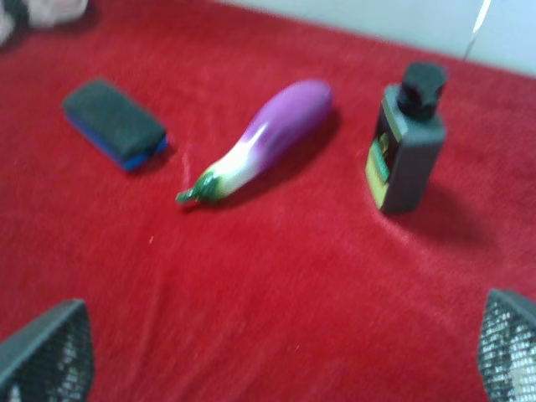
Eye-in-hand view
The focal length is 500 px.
How much does the wrist need to advance for the fingertips to be even with the red cloth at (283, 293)?
A) 0.573 meters
B) 0.378 meters
C) 0.250 meters
D) 0.867 meters
Answer: C
